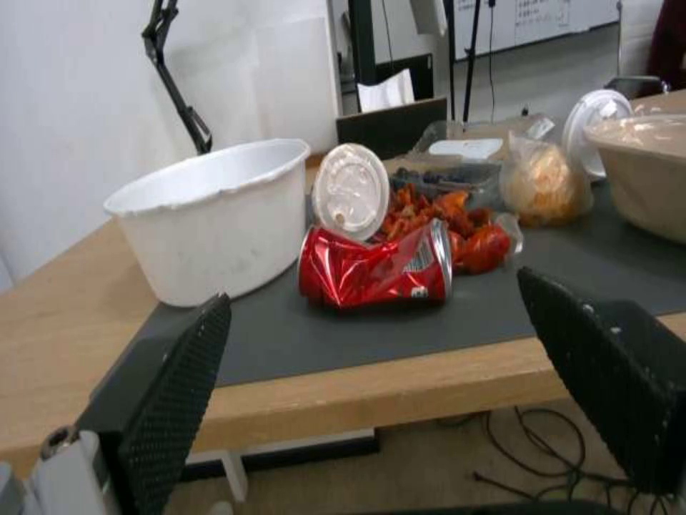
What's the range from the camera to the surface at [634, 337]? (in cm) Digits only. 7.6
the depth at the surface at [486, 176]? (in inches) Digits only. 18.8
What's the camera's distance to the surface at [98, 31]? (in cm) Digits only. 74.4
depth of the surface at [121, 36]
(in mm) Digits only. 747
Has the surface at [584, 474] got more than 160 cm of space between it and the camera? nope
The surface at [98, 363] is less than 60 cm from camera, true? yep
